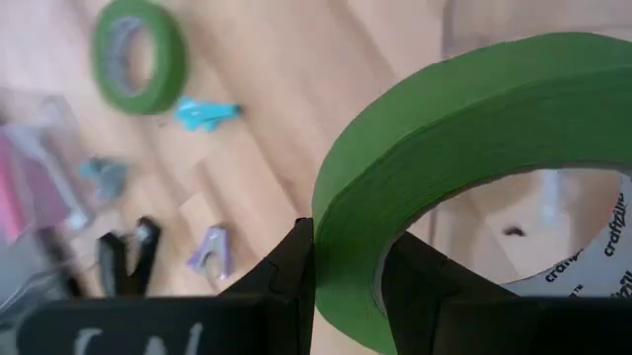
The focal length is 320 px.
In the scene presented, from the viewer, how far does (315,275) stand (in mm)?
89

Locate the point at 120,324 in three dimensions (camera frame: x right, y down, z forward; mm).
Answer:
(-22, 16, 35)

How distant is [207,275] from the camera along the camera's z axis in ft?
1.18

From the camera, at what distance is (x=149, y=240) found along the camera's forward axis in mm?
377

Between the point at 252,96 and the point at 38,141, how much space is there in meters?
0.36

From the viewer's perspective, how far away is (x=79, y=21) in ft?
1.34

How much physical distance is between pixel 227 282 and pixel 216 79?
0.708 feet

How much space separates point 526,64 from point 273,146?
0.26m

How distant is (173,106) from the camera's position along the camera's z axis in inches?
13.79

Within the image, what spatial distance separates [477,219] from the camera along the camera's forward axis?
23.6cm

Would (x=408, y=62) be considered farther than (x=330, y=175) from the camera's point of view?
Yes

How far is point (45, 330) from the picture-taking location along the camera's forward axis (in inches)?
1.41

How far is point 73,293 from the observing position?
1.536 ft

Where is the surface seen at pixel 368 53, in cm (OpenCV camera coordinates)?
(4.0, -10.2, 25.7)

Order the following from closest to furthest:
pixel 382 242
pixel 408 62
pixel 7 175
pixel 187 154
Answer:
pixel 382 242
pixel 408 62
pixel 187 154
pixel 7 175

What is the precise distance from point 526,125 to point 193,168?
338 mm

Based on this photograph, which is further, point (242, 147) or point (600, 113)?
point (242, 147)

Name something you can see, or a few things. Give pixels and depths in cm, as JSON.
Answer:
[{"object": "green tape roll", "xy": [474, 148], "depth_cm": 6.7}]
